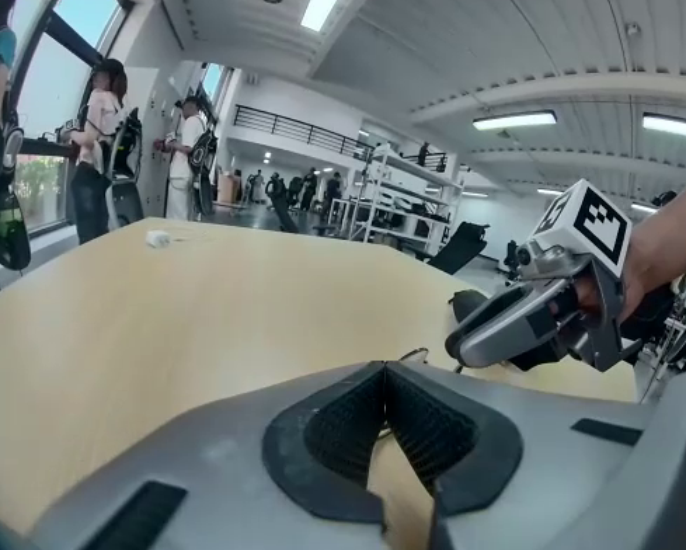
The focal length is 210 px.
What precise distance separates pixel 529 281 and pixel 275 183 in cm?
184.6

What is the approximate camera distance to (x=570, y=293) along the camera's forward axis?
112mm

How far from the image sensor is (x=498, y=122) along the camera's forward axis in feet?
6.299

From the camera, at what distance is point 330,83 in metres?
2.508

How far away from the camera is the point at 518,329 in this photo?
12.6 centimetres

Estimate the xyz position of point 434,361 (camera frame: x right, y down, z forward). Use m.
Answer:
(0.111, 0.111, 0.244)

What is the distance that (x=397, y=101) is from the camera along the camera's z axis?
2805mm

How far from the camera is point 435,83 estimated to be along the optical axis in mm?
2022

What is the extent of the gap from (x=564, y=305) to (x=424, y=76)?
10.798 feet

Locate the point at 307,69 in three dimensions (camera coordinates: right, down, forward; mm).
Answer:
(-617, -2826, 2243)

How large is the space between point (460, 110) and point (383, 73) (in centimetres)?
121.4

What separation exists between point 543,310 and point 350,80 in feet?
12.523

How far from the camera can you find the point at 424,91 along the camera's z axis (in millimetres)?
2301

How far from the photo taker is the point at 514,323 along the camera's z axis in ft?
0.417

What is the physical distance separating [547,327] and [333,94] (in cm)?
377.3

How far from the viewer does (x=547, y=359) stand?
0.510 ft

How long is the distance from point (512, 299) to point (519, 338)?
7.6 cm

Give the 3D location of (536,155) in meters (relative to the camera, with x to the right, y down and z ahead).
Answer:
(3.521, -2.229, 2.586)
